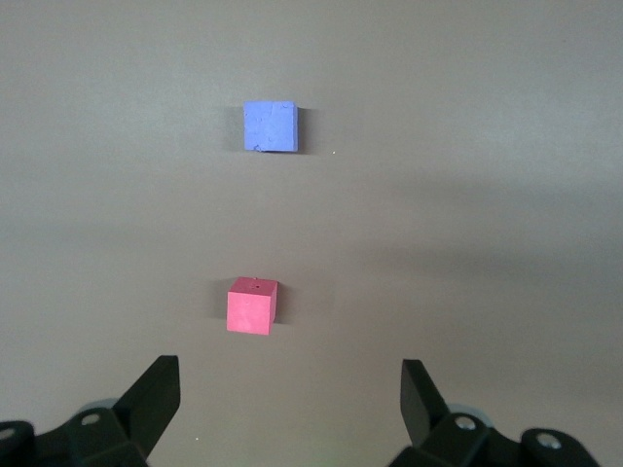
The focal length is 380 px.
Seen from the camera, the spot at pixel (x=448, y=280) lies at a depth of 556 millimetres.
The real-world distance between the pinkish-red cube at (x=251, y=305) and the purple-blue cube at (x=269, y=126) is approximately 237 millimetres.
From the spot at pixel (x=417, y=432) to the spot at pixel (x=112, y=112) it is 562 millimetres.
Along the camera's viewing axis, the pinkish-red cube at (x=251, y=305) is 518 millimetres out.
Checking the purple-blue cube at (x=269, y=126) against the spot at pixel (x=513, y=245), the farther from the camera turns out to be the spot at pixel (x=513, y=245).
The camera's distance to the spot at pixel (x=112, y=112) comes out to 524 millimetres.
